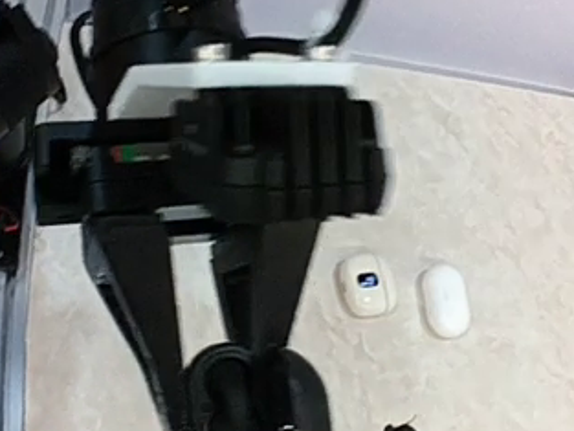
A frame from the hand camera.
camera to the spot at <19, 187> distance pls
In millimeters, please. Reply in plain English.
The camera sees the spot at <19, 187> at a depth of 451 millimeters.
What is the distance between the camera and the spot at <552, 77>? In millimeters, please. Reply in plain English.
Relative to the camera, the spot at <552, 77> sits at a depth of 809 millimeters.
Find the distance between the spot at <569, 428> and the camera. In millimeters, please. Reply in plain English.
Measured from the camera, the spot at <569, 428> is 524 millimeters away.
How much deeper does the spot at <0, 265> sit in the image than the spot at <281, 72>? In millimeters, please. Reply in plain English.
The range offset of the spot at <0, 265> beyond the spot at <281, 72> is 317 millimeters.
What is the Euclidean distance between the spot at <281, 72> and the spot at <552, 77>? In millimeters, please. Reply in plain English.
Between the spot at <281, 72> and the spot at <552, 77>, the distance is 806 millimeters.
